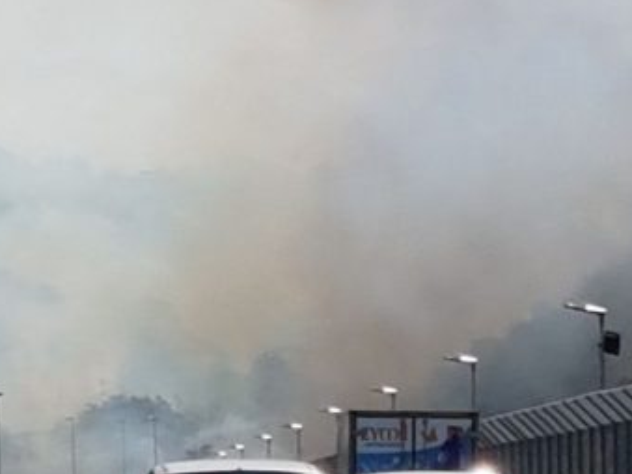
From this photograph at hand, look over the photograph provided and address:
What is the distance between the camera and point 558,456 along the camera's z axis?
2492 inches

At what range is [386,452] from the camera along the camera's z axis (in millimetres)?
55823

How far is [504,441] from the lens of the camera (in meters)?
69.9

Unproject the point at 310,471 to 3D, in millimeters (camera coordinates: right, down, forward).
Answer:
(-44, 1841, 23116)

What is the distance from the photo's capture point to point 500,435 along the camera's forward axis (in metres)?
69.5

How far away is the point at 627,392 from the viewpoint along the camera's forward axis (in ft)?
177

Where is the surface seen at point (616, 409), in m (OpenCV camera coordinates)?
(5.65, 3.25, 55.42)

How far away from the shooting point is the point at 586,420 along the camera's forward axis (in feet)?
193

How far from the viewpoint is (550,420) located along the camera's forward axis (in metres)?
62.9

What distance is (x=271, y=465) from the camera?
23.3 metres

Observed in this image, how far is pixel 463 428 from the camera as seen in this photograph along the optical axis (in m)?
55.7
